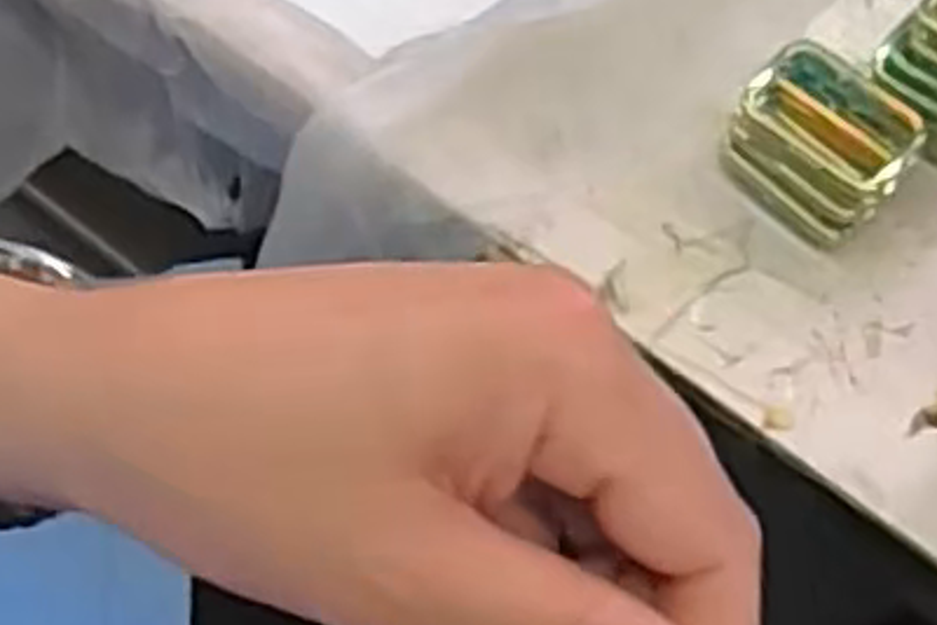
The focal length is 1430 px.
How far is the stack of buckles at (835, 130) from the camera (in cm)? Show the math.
Edges: (750, 80), (891, 197)
Actual span ~ 4.8 cm
Span in the image = sqrt((891 - 750)**2 + (197 - 80)**2) = 183 px
Distance from the camera = focal length * actual span / span in the image = 1430 * 4.8 / 183 = 37.5 cm
